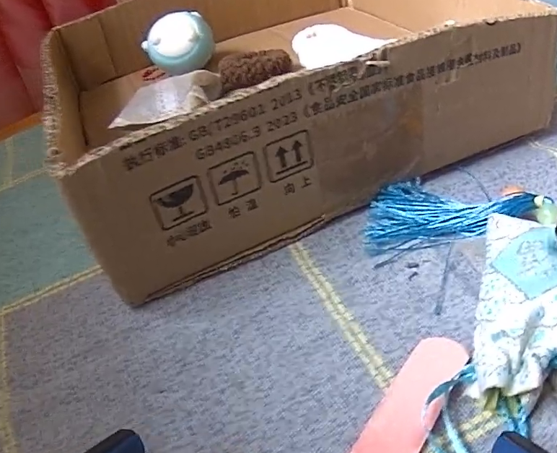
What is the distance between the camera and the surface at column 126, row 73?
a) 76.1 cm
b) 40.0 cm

b

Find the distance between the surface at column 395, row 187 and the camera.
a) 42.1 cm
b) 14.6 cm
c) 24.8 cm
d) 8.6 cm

c

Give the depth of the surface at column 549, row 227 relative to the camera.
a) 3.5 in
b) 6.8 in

b

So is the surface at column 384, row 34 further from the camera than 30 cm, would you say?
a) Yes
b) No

a

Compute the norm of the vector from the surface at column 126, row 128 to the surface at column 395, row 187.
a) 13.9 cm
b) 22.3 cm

a

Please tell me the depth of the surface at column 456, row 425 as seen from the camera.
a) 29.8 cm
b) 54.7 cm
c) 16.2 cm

c

